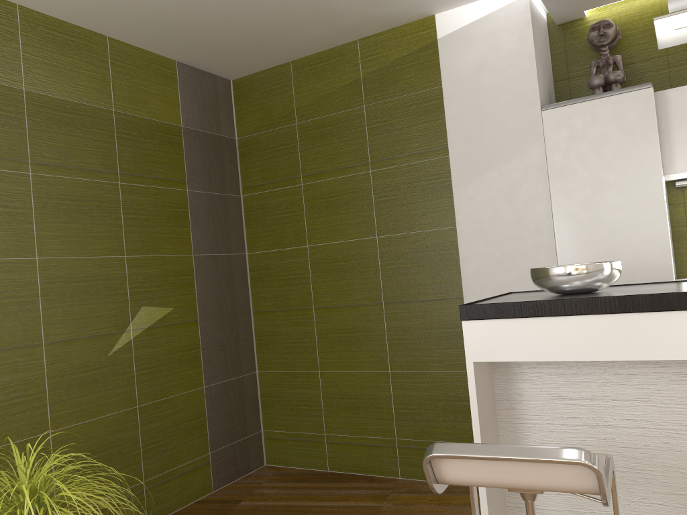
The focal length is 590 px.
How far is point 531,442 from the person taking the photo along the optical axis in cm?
213

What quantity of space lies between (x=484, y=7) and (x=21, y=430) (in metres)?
3.22

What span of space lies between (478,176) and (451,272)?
0.57 meters

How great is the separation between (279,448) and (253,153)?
2.07m

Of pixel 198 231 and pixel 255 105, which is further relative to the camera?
pixel 255 105

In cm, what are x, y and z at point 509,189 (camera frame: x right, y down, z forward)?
(92, -38, 329)

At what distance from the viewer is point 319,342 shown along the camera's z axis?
12.9ft

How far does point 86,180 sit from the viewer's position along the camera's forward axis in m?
3.16

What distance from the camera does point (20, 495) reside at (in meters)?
1.63

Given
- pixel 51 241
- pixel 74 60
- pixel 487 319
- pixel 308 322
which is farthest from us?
pixel 308 322

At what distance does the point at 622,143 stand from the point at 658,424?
62.9 inches

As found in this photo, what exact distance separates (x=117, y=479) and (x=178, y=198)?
1653 millimetres

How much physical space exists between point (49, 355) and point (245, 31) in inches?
81.8

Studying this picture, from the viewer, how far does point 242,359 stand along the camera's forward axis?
409 cm

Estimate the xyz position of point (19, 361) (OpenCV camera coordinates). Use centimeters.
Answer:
(-150, 48, 276)

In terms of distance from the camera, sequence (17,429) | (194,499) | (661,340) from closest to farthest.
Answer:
(661,340) < (17,429) < (194,499)

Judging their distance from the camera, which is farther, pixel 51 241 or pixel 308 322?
pixel 308 322

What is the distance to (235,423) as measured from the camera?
13.0ft

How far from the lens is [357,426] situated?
381 centimetres

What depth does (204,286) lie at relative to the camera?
3839 millimetres

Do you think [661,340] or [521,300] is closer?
[661,340]

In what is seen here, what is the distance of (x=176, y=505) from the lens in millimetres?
3472

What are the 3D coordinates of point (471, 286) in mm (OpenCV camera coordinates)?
(733, 167, 3412)
